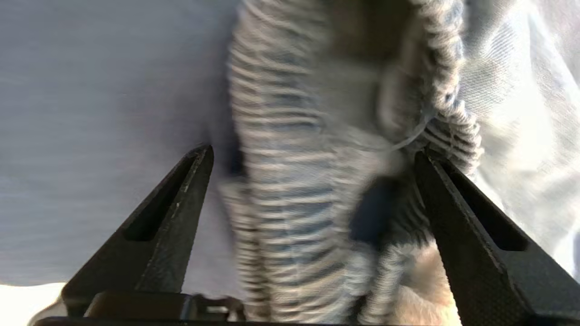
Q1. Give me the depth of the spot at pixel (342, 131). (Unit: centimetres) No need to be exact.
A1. Estimated at 13 cm.

